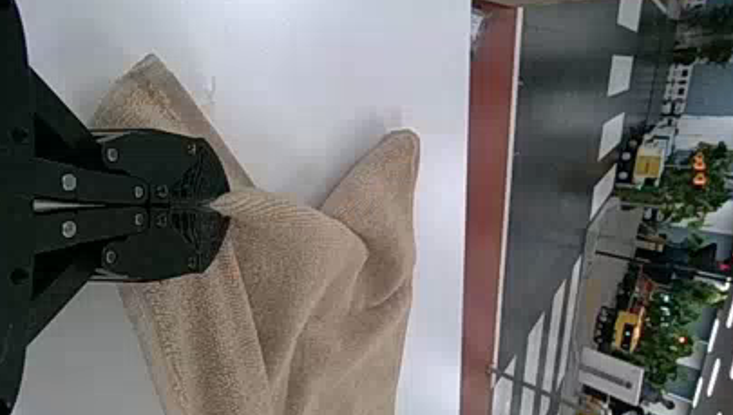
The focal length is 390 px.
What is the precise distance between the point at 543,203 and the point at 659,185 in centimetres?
572.6

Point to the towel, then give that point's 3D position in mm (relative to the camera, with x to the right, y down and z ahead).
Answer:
(286, 261), at (-52, 36, 258)

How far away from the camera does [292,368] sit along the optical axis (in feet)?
1.00

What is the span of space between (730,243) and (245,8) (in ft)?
36.56

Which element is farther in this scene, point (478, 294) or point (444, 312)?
point (478, 294)

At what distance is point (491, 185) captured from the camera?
8.905 ft

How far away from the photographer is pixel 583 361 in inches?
265.24

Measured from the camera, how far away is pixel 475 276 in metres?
2.75

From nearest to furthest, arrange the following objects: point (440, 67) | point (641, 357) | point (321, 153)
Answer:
point (321, 153)
point (440, 67)
point (641, 357)

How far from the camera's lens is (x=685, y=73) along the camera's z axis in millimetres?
9493

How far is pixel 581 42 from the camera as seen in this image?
13.168ft

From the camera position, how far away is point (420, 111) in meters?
0.39

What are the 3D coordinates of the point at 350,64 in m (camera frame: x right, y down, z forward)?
(-0.013, -0.110, 0.301)

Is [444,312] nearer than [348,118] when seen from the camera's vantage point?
No

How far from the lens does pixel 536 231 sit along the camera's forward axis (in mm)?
3814

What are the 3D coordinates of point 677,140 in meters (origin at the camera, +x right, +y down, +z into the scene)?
(7.371, -1.588, 9.264)

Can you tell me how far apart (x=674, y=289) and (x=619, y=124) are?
4499 mm

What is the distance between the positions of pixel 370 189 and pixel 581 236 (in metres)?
6.34
